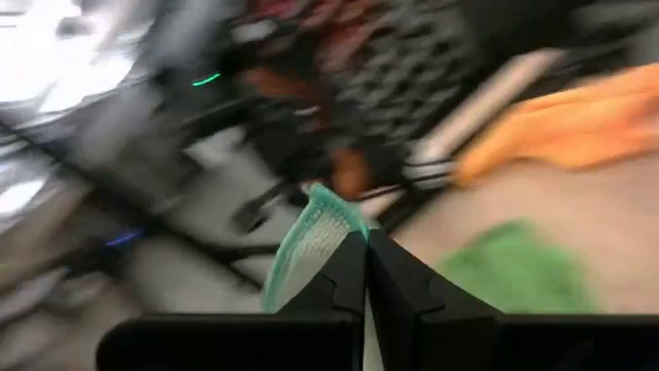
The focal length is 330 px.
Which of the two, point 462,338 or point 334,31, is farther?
point 334,31

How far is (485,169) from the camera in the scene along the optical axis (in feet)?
1.917

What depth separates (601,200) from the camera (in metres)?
0.417

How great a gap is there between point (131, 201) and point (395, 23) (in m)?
1.954

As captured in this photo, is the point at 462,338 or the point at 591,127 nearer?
the point at 462,338

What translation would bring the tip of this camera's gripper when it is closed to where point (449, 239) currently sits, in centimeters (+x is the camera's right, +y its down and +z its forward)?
(19.0, 6.8, 44.9)

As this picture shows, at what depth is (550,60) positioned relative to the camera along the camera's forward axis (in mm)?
616

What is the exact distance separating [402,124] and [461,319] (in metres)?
2.319

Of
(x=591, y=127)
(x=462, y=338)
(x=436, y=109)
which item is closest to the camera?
(x=462, y=338)

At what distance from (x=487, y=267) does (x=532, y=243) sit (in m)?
0.067

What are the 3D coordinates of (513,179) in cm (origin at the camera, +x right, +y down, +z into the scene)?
(29.8, -1.3, 53.8)

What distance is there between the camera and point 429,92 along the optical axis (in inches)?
87.06

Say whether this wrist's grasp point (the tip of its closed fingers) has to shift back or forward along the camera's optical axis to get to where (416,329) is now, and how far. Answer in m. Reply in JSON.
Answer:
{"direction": "back", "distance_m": 0.050}

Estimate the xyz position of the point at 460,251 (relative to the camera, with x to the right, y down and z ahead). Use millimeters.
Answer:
(206, 101, 524)

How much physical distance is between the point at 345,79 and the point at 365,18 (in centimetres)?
37.8

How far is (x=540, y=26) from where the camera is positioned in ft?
5.599

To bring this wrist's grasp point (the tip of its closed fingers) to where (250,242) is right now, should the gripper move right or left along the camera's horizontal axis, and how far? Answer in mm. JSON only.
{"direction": "left", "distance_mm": 165}

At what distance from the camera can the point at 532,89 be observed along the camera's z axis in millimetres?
613

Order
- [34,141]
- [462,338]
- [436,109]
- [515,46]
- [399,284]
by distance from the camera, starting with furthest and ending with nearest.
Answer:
[436,109] > [515,46] > [34,141] > [399,284] > [462,338]

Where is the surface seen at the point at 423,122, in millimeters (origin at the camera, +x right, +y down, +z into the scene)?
(638, -449, 2270)

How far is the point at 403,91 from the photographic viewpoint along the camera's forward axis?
2195 millimetres

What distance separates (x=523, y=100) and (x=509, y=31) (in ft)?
4.807

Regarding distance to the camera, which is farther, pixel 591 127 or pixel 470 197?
pixel 470 197

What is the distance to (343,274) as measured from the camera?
0.073 m

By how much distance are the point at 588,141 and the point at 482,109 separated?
270 mm

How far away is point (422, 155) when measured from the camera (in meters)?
0.738

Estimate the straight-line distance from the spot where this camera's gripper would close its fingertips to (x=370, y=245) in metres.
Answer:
0.015
